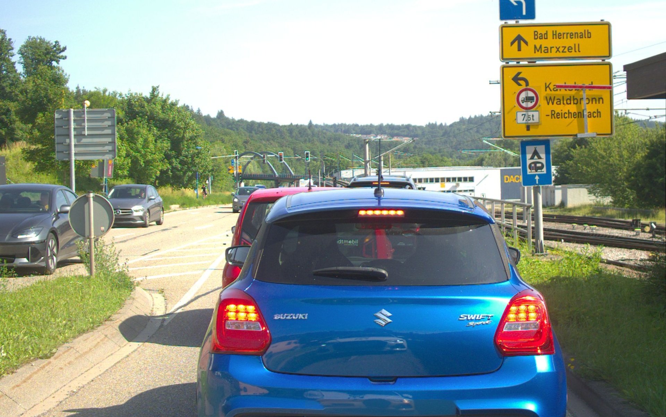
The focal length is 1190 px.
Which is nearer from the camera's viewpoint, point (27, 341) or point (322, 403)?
point (322, 403)

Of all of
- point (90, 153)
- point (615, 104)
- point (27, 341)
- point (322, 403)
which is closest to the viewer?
point (322, 403)

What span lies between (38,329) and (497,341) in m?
6.40

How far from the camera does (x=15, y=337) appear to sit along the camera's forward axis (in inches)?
392

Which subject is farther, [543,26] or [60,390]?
[543,26]

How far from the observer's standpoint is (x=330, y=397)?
520cm

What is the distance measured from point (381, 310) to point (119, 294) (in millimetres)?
8644

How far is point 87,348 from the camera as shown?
1007 centimetres

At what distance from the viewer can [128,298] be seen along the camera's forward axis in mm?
13496

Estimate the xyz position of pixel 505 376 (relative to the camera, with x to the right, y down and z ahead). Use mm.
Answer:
(772, 754, 5238)

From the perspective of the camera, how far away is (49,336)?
10.2m

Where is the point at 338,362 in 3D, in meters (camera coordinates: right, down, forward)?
(0.03, 0.70, 5.26)

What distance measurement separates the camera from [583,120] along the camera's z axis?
753 inches

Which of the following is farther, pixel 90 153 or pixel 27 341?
pixel 90 153

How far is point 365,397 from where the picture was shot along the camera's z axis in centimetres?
514

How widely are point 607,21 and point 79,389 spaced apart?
512 inches

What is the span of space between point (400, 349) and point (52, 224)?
1505 cm

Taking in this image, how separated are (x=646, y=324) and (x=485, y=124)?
866 cm

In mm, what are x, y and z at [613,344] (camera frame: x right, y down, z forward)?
(2322, 1141, 9754)

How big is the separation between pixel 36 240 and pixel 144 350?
29.2ft

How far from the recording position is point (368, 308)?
523 cm

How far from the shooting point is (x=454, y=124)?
19.3 metres

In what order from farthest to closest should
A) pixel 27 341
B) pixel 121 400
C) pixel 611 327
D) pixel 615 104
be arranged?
pixel 615 104, pixel 611 327, pixel 27 341, pixel 121 400
